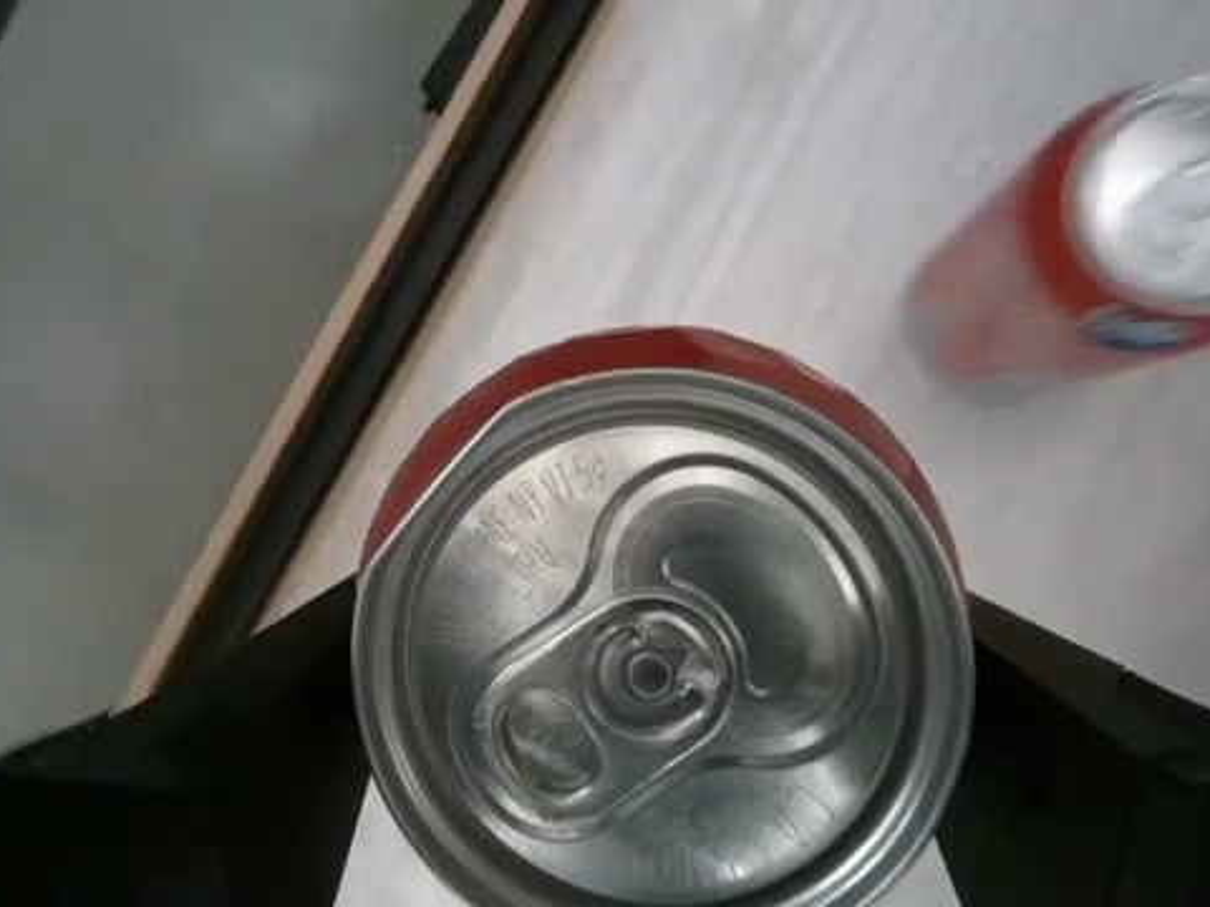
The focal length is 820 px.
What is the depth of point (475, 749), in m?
0.078
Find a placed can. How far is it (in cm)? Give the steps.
Pixel: (664, 658)
Edge pixels: (356, 616), (964, 616)
Span in the image = 964 - 356 = 608 px
Physical span ~ 5.8 cm
Depth = focal length * physical span / span in the image = 820 * 5.8 / 608 = 7.8 cm
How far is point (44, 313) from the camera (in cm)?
104.5
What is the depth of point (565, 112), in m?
0.327
